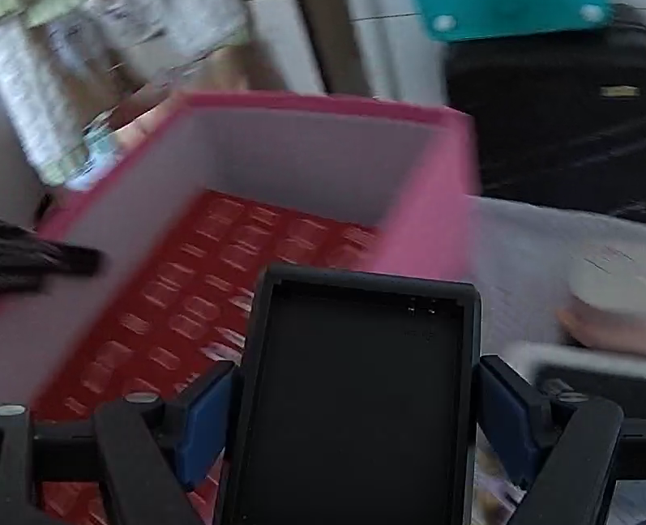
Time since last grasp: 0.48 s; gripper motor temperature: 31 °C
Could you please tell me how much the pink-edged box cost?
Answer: I'm sorry, but the photo can't show what the box cost.
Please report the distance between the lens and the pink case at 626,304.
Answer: ~0.28 m
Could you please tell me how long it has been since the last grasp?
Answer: 0.48 s
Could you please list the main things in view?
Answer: A pink-edged box, a black rectangular tray, gripper jaws, a teal item and a dark surface.
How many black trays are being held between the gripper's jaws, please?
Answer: Just one.
